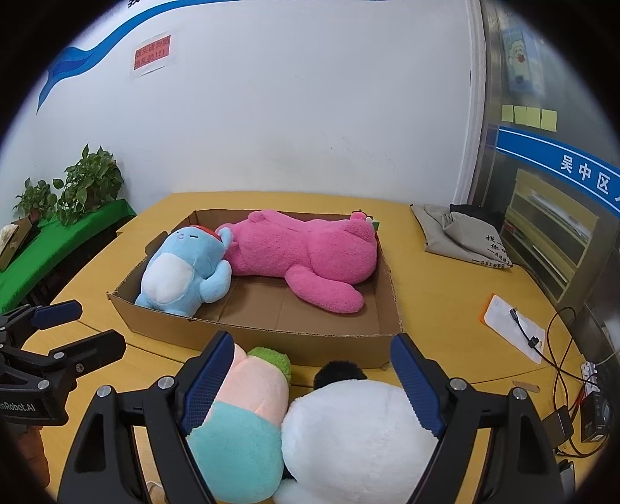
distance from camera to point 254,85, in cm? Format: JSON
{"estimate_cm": 69.7}
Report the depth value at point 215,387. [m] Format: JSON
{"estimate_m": 0.085}
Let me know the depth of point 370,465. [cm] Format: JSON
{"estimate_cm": 12.6}
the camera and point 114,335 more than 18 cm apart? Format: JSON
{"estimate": false}
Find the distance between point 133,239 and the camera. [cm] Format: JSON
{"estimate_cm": 60.2}
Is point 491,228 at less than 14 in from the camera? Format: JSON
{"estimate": false}
